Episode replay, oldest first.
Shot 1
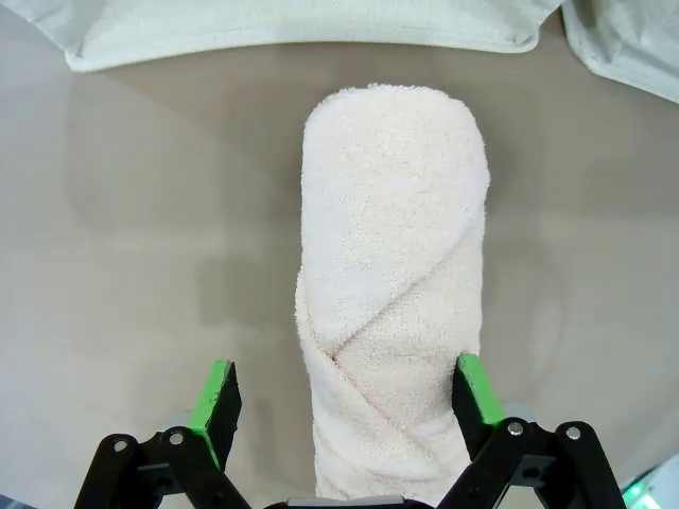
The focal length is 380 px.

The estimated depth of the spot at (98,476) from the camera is 7.3 cm.
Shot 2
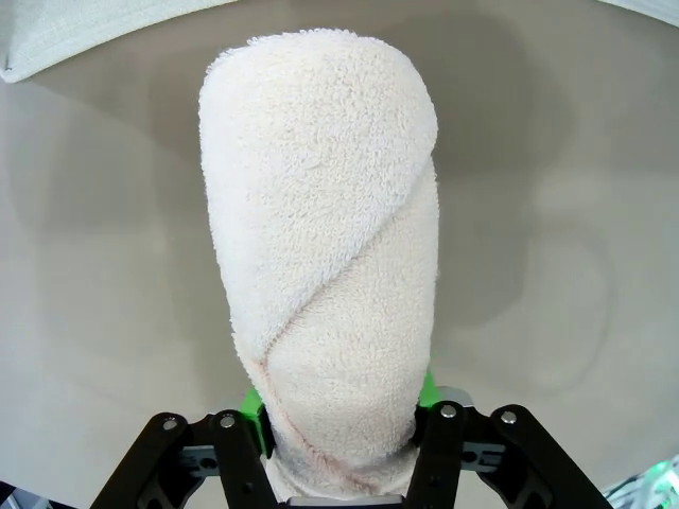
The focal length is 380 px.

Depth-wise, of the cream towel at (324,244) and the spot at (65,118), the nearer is the cream towel at (324,244).
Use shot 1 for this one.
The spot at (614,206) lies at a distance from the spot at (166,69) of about 27.2 cm.
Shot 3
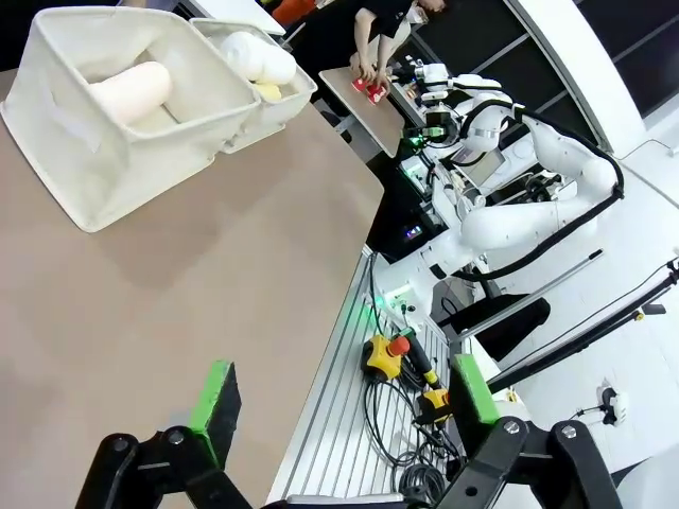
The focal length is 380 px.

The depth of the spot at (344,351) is 82.0 cm.
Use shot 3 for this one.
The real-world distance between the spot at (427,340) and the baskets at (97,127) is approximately 104.0 cm.
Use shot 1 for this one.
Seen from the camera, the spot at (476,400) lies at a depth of 10.5 cm.
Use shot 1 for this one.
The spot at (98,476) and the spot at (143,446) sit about 1.9 cm from each other.
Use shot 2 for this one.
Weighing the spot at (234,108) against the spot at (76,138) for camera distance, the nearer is the spot at (234,108).
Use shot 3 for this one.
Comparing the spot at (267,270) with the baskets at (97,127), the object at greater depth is the spot at (267,270).
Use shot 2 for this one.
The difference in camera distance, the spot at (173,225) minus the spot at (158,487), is 8.4 cm.
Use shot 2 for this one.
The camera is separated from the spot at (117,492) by 6.9 cm.
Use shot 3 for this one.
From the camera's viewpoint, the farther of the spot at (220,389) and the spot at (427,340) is the spot at (427,340).
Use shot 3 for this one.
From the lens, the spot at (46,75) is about 27.1 cm away.
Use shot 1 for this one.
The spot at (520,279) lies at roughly 18.9 cm from the camera.
